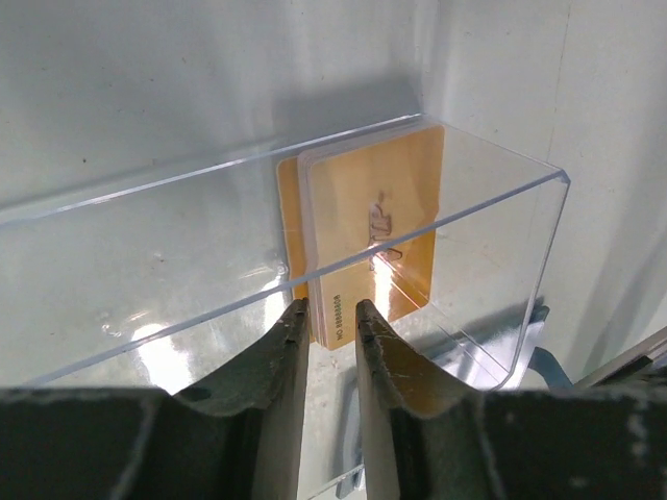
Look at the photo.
<question>Which is the more distant of pixel (175, 283) and pixel (420, 363)?</question>
<answer>pixel (175, 283)</answer>
<question>Does pixel (349, 271) lie farther from the camera than pixel (616, 296)?</question>
<answer>no</answer>
<question>If you measured straight from pixel (529, 108) to pixel (489, 130) with a ruler, what would you get (mm)?</question>
<answer>roughly 24 millimeters</answer>
<question>What distance separates pixel (616, 296) from pixel (349, 271) (mm)?</question>
<answer>roughly 307 millimeters</answer>
<question>depth check: pixel (386, 211) vs pixel (529, 108), which is farther</question>
<answer>pixel (529, 108)</answer>
<question>Find the distance between pixel (489, 130) and the camera. Use mm.</question>
<answer>roughly 192 millimeters</answer>
